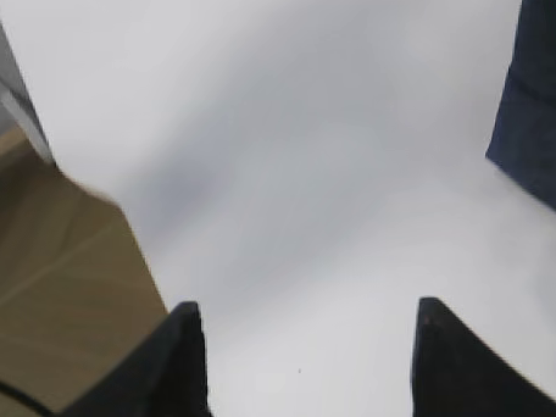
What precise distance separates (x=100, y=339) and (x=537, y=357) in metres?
1.107

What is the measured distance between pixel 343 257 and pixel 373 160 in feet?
0.190

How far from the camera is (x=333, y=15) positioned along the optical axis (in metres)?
0.378

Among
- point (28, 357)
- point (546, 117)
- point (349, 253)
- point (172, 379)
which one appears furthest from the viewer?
point (28, 357)

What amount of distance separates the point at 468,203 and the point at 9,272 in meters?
1.306

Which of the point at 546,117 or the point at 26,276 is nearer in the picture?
the point at 546,117

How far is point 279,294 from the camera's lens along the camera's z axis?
11.95 inches

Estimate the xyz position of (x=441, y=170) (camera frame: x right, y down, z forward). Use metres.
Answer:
(0.085, -0.020, 0.305)

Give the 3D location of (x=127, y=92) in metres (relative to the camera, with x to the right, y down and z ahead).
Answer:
(-0.099, -0.077, 0.403)

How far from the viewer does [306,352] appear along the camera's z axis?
0.285m

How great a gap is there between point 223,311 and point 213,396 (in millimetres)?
42

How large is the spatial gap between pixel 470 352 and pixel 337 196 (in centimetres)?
22.6

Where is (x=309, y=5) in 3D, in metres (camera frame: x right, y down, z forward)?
(0.020, -0.131, 0.388)

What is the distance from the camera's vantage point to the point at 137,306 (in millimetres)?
1236

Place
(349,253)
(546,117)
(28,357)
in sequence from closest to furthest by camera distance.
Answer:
(546,117) < (349,253) < (28,357)

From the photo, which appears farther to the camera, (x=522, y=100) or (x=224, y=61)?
(x=224, y=61)

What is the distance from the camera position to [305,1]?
390 millimetres

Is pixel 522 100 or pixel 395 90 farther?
pixel 395 90

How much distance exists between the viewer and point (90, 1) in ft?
1.501

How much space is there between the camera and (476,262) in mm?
278

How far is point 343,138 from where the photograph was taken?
334 millimetres

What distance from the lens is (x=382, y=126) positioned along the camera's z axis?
329 millimetres

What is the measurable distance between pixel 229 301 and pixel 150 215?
7.8 cm
